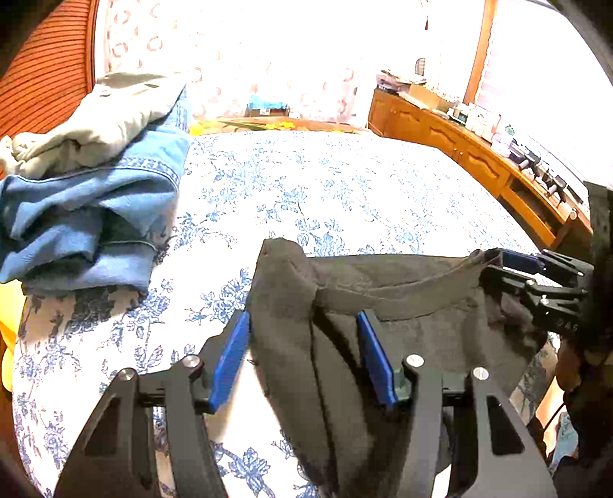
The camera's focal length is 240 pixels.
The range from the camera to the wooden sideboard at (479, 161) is 102 centimetres.
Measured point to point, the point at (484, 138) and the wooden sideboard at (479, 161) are 33 centimetres apart.
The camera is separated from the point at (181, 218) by 18 centimetres.
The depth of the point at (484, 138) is 112 centimetres.
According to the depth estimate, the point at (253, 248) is 17 centimetres from the camera.
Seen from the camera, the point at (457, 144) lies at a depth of 115 centimetres.
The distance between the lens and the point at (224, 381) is 7 centimetres.
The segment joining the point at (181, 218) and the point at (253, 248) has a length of 8 centimetres.
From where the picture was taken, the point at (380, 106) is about 178 centimetres away.
